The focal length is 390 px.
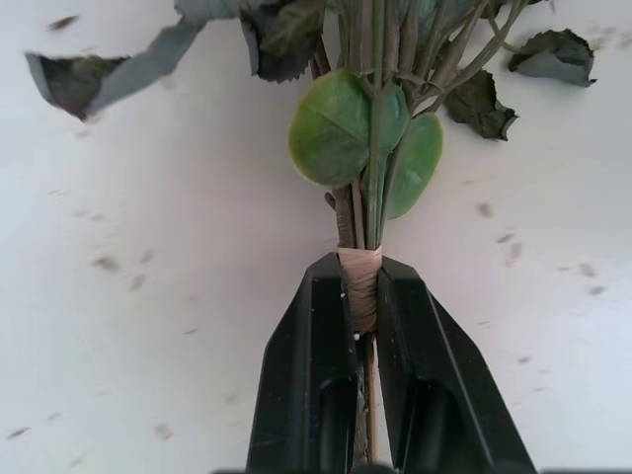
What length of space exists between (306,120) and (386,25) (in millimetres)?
25

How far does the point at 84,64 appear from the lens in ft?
0.260

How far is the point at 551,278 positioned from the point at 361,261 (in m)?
0.071

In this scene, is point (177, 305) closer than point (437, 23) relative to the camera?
No

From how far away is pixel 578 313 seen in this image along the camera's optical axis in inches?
4.80

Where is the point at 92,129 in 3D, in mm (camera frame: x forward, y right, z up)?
(117, -68, 33)

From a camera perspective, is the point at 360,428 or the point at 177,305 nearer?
the point at 360,428

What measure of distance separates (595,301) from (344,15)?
0.374 ft

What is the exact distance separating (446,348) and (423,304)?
0.035 ft

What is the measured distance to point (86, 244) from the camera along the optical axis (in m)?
0.119

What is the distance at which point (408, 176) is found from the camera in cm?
9.4

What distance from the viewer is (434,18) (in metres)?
0.086

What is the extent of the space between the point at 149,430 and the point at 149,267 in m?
0.050

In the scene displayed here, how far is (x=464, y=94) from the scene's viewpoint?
12.0cm

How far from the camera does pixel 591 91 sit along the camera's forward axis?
121mm

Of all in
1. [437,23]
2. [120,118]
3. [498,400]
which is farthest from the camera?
[120,118]

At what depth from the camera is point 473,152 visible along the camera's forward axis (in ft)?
0.394

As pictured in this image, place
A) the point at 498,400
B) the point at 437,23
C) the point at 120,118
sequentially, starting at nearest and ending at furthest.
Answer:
1. the point at 498,400
2. the point at 437,23
3. the point at 120,118

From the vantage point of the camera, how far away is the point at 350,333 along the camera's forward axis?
2.69 inches

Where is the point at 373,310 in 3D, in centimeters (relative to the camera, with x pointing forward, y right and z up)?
(9.2, 1.4, -1.7)

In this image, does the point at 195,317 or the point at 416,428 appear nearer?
the point at 416,428

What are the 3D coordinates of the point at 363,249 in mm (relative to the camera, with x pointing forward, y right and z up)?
(92, 11, -2)
